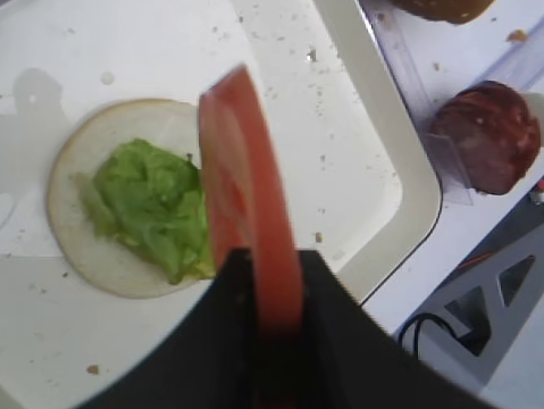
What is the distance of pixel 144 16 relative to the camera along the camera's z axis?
0.252m

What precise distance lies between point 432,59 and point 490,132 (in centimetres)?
6.9

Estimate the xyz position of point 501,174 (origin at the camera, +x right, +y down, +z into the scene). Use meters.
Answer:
(0.129, -0.017, 0.313)

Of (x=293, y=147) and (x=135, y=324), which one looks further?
(x=293, y=147)

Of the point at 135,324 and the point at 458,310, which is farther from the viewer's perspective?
the point at 458,310

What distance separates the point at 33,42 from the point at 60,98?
2.5cm

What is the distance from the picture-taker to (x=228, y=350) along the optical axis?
0.080 m

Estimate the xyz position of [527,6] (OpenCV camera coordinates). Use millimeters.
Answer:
(177, -137, 378)

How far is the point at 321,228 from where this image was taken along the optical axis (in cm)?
32.8

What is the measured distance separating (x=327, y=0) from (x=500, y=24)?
0.148m

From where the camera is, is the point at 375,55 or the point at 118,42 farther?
the point at 375,55

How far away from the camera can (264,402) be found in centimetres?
10.5

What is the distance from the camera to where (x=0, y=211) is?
24.1 cm

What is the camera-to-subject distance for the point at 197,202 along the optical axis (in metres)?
0.256

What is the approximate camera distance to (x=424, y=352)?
1.921ft

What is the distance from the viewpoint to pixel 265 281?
0.316 feet

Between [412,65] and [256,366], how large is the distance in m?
0.242
